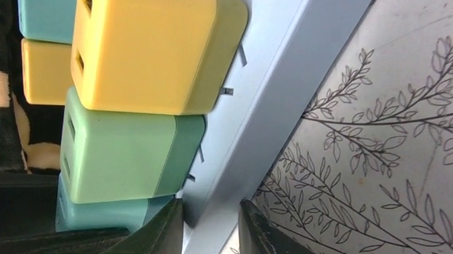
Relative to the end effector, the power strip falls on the right.
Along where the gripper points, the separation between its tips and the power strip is 0.7 cm.
